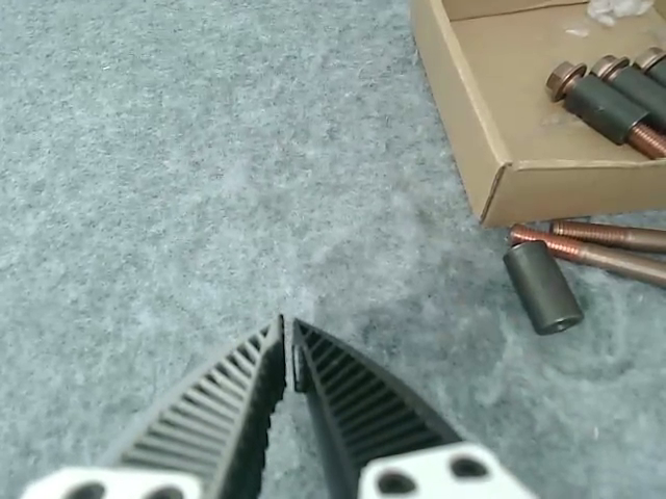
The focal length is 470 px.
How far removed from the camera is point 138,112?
0.772 feet

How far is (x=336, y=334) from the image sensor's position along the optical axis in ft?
0.57

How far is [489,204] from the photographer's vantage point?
0.586 ft

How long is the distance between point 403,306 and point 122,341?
0.11 m

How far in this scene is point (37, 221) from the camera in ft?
0.70

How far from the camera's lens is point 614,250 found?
0.17 metres

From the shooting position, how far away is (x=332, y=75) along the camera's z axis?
9.29 inches

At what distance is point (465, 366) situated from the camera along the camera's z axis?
6.50 inches

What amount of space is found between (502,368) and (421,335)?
0.03m

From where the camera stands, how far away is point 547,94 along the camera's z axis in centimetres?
22.8

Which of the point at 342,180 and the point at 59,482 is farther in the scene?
the point at 342,180

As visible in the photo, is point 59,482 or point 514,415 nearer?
point 59,482

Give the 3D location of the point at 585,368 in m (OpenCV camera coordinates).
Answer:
(0.087, 0.039, 0.161)

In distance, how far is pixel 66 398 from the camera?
0.567ft

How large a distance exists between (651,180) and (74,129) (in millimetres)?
256

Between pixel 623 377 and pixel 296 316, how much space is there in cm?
11.5

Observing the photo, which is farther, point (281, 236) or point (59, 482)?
point (281, 236)

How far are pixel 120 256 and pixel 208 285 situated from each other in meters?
0.04

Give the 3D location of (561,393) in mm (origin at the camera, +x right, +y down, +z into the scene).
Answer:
(77, 47, 159)

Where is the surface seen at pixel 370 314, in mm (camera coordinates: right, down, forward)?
(15, 23, 176)

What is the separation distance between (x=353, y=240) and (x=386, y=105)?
0.248 ft
